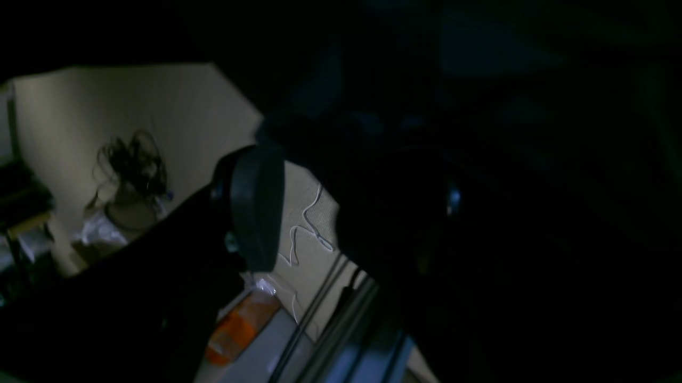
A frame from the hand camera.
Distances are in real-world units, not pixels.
[request] how far away is the spot at <158, 174> from the spot at <344, 310>
No need to be exact.
[reply] 187 centimetres
[request] How far away does the spot at <197, 110> sit from the point where this was shot? No need to be exact.
[reply] 138 centimetres
[request] Let me check the distance from the spot at <182, 78> to the spot at <184, 179>. No need to be exact.
[reply] 58 centimetres
[request] Say the depth of the spot at <158, 174>. No need to be exact.
[reply] 177 centimetres
[request] how about the spot at <182, 78>, is it farther than 80 centimetres from the camera
[reply] yep
[request] I need the actual distance from the spot at <197, 110> to the spot at <193, 74>, not the on-screen one. No need to be exact.
[reply] 17 centimetres
[request] Find which of the spot at <184, 179> and the spot at <367, 296> lies farther from the camera.
[reply] the spot at <184, 179>
